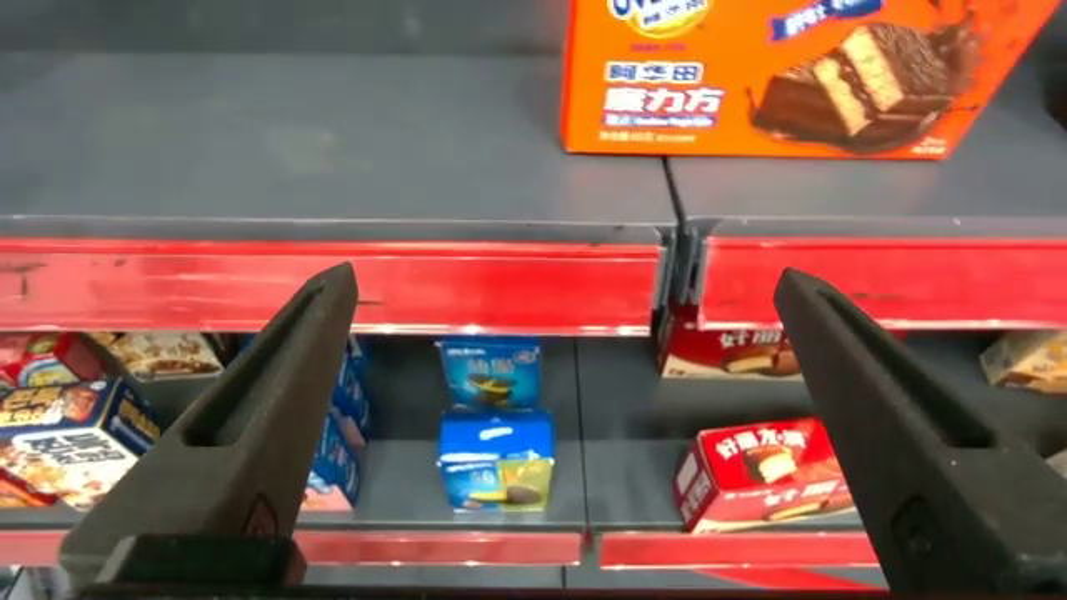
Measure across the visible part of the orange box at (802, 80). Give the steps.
Actual size: about 17.7 cm
Edges: (564, 80), (1001, 80)
Size in the image = 1001 - 564 = 437 px
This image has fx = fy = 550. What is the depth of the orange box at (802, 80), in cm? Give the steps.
Distance = focal length * actual size / size in the image = 550 * 17.7 / 437 = 22.3 cm
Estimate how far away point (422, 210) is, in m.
0.227
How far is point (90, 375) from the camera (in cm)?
60.8
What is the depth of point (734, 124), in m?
0.239
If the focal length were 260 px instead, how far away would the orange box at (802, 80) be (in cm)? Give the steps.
Distance = focal length * actual size / size in the image = 260 * 17.7 / 437 = 10.5 cm
